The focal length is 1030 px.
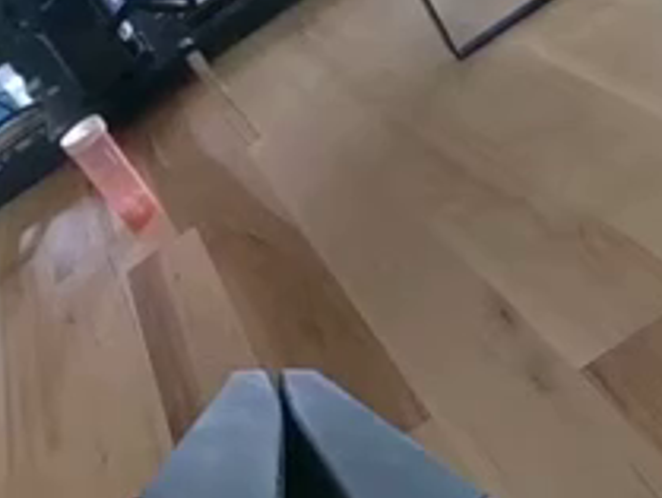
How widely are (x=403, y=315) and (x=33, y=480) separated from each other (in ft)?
0.567

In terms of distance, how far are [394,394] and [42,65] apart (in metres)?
0.455

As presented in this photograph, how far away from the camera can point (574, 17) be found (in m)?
0.500

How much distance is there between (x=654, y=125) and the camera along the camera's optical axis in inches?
15.90

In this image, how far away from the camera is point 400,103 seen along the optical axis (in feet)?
1.727

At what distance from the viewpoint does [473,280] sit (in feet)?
1.261

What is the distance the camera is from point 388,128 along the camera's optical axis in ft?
1.677

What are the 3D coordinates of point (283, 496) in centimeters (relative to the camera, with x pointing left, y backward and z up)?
(0.4, -8.2, -1.9)

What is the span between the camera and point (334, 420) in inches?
3.66

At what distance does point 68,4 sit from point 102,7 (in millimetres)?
30

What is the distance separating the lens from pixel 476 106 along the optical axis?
0.484 meters

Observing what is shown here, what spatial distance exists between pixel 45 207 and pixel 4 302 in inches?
4.22

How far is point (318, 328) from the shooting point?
0.409 m

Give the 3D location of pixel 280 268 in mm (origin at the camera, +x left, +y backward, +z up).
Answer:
(24, -459, -8)

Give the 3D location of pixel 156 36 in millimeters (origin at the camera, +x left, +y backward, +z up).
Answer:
(127, -732, 154)

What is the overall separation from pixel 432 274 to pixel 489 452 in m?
0.099

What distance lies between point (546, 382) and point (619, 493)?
0.051 metres

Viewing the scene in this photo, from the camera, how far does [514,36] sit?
1.694 ft
